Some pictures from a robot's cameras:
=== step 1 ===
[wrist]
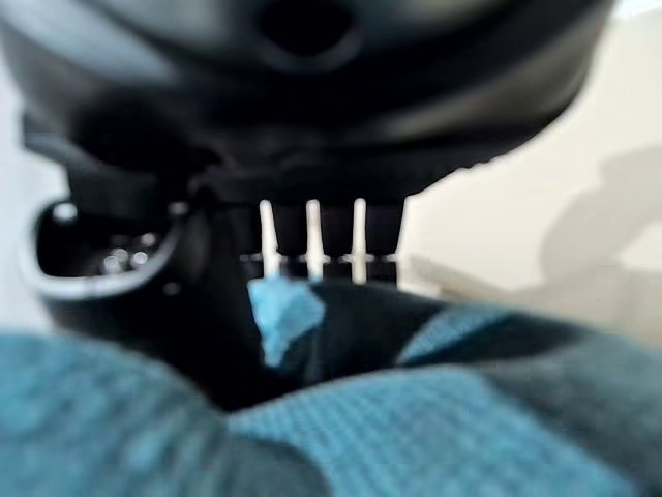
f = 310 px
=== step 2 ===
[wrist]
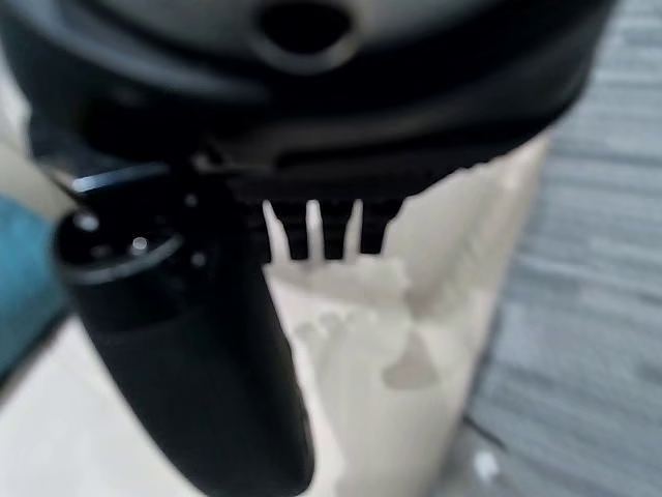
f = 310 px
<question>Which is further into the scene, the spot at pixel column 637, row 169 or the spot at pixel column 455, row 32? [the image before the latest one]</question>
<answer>The spot at pixel column 637, row 169</answer>
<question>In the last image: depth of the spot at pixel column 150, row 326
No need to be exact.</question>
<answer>Roughly 62 millimeters</answer>
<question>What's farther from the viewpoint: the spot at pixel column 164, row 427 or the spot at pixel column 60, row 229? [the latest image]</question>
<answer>The spot at pixel column 164, row 427</answer>
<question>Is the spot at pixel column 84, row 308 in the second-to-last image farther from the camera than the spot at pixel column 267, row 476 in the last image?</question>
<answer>Nope</answer>
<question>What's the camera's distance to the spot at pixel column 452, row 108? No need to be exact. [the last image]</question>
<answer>Roughly 51 millimeters</answer>
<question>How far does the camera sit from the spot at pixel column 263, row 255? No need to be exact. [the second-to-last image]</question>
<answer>Roughly 149 millimeters</answer>
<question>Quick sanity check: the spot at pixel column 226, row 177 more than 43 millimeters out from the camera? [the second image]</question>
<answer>Yep</answer>
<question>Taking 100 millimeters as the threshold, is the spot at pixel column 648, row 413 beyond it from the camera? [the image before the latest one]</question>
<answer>Nope</answer>
